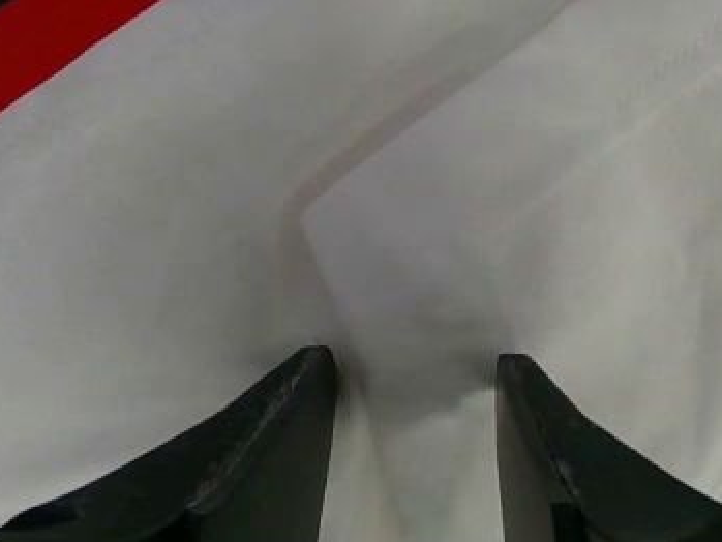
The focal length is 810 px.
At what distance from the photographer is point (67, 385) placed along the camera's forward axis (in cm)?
14.5

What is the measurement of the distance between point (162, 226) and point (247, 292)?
19mm

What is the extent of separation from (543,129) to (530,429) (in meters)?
0.070

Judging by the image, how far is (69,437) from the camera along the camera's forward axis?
0.485ft

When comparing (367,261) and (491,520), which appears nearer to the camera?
(367,261)

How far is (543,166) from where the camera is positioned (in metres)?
0.152

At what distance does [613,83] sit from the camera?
0.502 ft

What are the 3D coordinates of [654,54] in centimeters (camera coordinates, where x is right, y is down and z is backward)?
(5.8, -4.3, -15.5)

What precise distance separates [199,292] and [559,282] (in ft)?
0.227

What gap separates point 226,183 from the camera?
0.466 feet

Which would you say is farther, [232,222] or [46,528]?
[232,222]

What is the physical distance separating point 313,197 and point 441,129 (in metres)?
0.026

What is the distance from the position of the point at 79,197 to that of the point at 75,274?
13mm

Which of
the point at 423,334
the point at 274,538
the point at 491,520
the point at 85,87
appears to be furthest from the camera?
the point at 491,520

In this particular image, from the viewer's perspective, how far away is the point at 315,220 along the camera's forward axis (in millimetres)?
145

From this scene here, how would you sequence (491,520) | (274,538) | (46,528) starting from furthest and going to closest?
(491,520)
(274,538)
(46,528)

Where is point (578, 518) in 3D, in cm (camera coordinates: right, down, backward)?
(1.9, 2.2, -7.1)

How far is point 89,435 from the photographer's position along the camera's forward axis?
0.149 m

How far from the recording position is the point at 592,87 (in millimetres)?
152

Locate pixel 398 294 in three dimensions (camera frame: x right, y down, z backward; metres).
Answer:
(0.007, 0.004, -0.152)

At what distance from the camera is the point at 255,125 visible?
14.0cm

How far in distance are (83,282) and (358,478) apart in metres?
0.069

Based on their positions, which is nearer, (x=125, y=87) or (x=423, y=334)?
(x=125, y=87)
